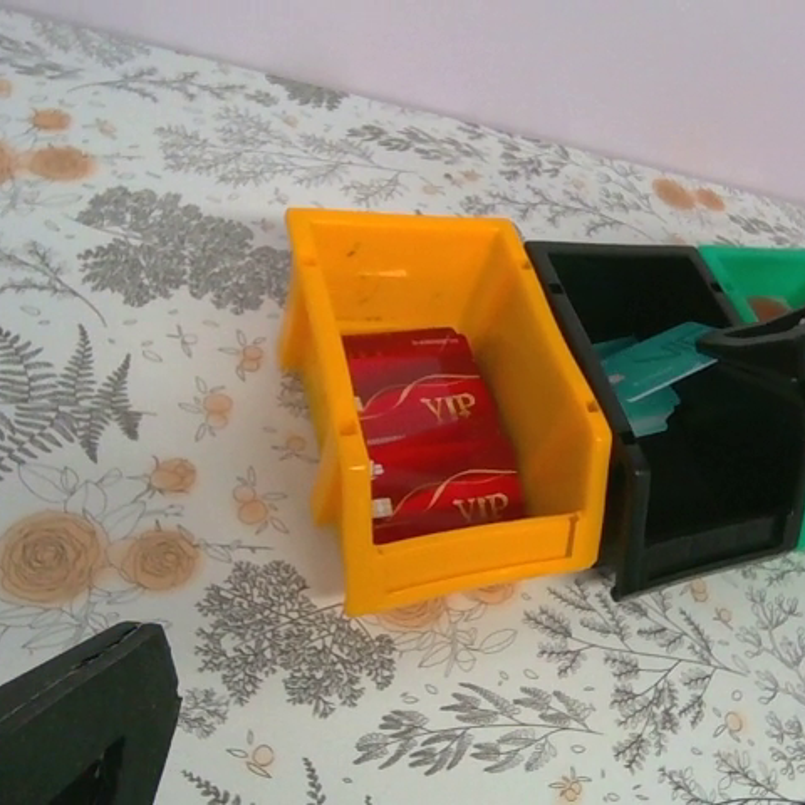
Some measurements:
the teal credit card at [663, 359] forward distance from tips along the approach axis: 31 centimeters
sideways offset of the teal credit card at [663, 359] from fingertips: right: 8 centimeters
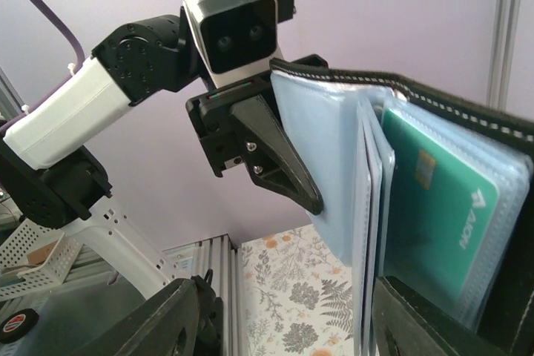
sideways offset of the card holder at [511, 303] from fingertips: right: 6 centimeters
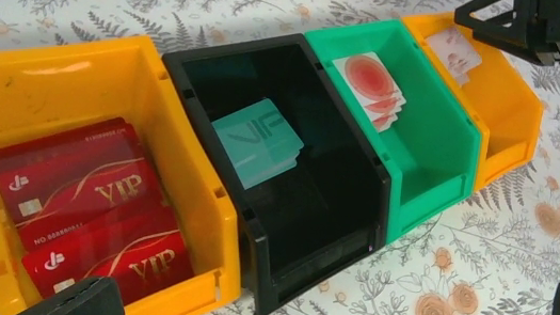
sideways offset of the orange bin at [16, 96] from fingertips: left: 20 centimeters
